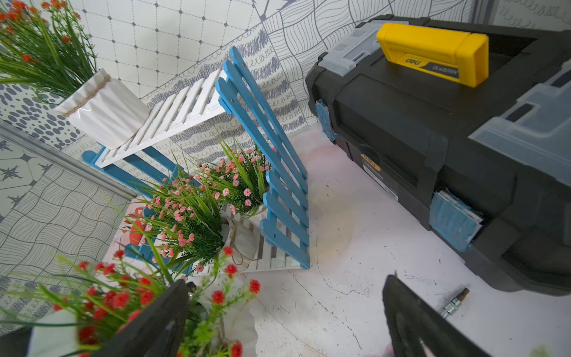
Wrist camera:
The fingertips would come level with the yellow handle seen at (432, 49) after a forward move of 18.8 cm.
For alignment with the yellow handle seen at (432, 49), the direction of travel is right.
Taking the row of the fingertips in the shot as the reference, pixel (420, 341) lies below it.
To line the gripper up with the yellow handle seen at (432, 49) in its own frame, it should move 16.0 cm right and 10.4 cm up.
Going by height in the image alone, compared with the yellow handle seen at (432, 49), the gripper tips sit lower.
